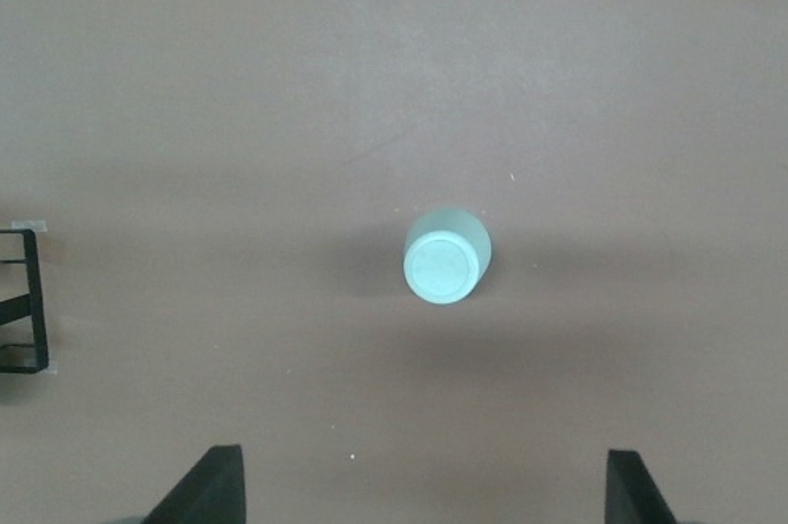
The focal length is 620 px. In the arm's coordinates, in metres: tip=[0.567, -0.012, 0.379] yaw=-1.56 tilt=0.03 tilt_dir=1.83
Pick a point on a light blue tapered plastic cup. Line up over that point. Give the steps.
Light blue tapered plastic cup: pixel (448, 250)
Spot straight below the gripper: (464, 271)
Gap right in the picture ≈ -0.012 m
Gap up in the picture ≈ 0.016 m
Picture right, in the arm's axes = (cos(yaw), sin(yaw)) = (cos(-1.56), sin(-1.56)) = (0.011, -1.000)
Picture up, in the arm's axes = (-sin(yaw), cos(yaw)) = (1.000, 0.011)
Move = gap right × picture right + gap up × picture up = -0.012 × (0.011, -1.000) + 0.016 × (1.000, 0.011) = (0.016, 0.012) m
Goal = tip + move = (0.567, -0.012) + (0.016, 0.012) = (0.583, 0.000) m
Distance to move = √(0.016² + 0.012²) = 0.02000 m
Lined up before the move (within 0.02 m)? 0.02000 ≥ 0.02, so no
